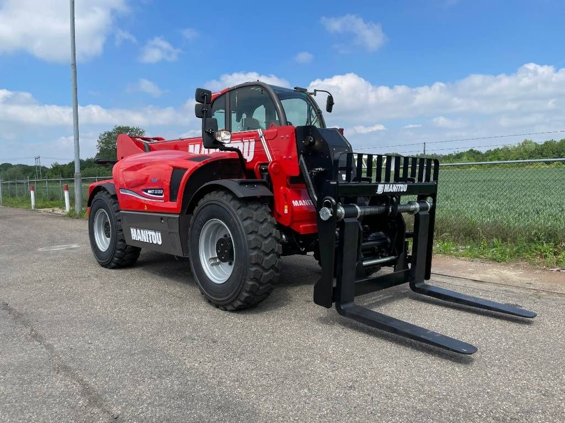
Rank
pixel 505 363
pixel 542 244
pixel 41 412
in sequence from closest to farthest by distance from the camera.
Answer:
1. pixel 41 412
2. pixel 505 363
3. pixel 542 244

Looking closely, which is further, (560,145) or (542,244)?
(560,145)

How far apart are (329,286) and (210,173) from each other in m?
1.93

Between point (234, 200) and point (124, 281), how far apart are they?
2322 millimetres

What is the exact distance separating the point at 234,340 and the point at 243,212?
3.72 ft

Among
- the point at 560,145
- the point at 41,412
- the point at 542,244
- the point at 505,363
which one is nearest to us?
the point at 41,412

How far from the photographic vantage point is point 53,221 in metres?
13.1

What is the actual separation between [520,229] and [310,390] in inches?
212

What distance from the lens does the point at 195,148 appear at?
221 inches

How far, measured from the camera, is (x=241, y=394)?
2.69m

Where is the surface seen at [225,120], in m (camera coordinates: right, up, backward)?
(-0.68, 1.09, -5.20)

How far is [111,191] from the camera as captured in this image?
617 centimetres

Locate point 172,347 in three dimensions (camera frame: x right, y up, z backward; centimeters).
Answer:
(-86, -107, -341)

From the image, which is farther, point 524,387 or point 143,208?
point 143,208

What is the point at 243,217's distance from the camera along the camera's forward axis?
399cm

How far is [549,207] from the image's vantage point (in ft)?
23.1

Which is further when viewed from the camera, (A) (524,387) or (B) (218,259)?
(B) (218,259)

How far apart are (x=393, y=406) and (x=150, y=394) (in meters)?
1.47

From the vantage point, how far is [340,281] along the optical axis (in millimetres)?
3709

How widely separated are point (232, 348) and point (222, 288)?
910mm

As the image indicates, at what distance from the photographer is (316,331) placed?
146 inches

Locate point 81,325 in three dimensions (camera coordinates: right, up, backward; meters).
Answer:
(-1.80, -1.03, -3.91)

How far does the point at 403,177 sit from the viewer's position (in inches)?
179
